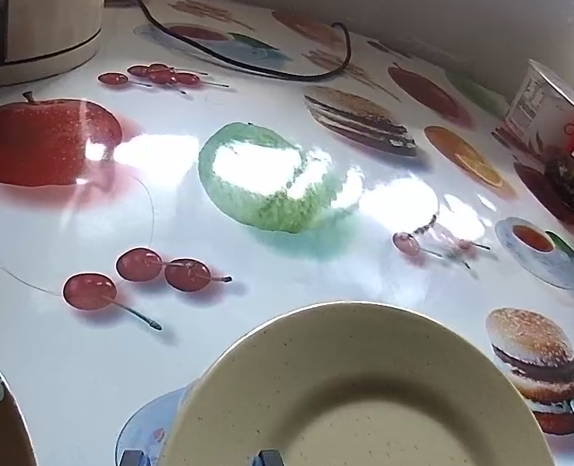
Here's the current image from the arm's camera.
What is the Euclidean distance between the surface at column 534, row 264 and the surface at column 275, row 50? (Unit: millimeters) Roughly is fine. Don't use digits. two hundred seventy-one millimetres
I'd like to know the distance between the surface at column 420, row 364 and the surface at column 182, row 282. (Unit: millimeters) Roughly is fine. Don't use digits. one hundred millimetres
how far away is the surface at column 237, row 430 from the surface at column 393, row 64
(Unit: millimeters) Roughly is fine. Don't use digits. four hundred seventy millimetres
the surface at column 393, row 64 or the surface at column 146, row 348 nearer to camera the surface at column 146, row 348
